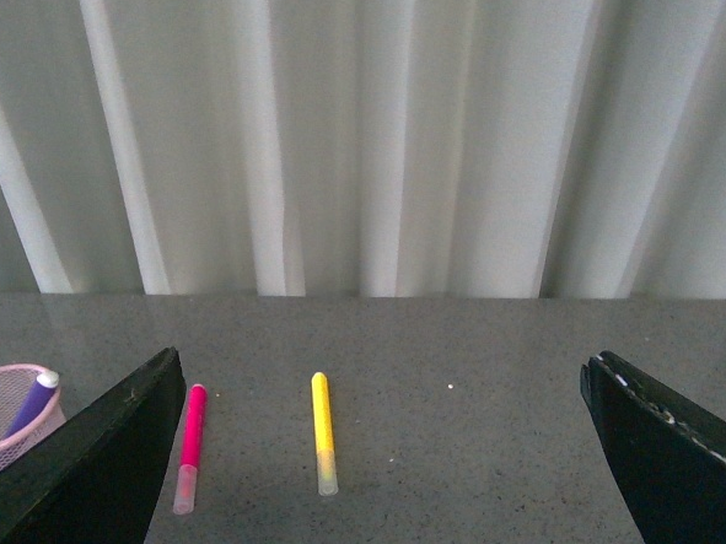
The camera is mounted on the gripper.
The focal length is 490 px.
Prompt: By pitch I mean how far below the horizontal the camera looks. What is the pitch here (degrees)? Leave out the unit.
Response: 30

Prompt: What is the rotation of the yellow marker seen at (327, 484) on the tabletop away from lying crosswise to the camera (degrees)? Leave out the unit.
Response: 82

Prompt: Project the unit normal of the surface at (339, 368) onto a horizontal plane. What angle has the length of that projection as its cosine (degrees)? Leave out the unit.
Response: 90

